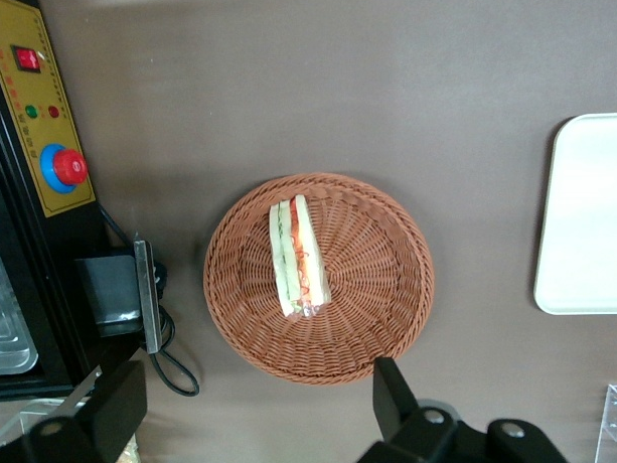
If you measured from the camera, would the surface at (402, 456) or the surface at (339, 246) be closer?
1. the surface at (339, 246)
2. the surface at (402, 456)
2
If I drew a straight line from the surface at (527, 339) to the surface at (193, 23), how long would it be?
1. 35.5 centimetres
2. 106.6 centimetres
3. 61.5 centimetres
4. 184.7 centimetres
3
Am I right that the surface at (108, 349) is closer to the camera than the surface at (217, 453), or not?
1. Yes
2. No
1
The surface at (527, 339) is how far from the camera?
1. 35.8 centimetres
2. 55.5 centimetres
2
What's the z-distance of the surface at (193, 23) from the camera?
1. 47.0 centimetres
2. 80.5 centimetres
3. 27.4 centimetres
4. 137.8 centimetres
1
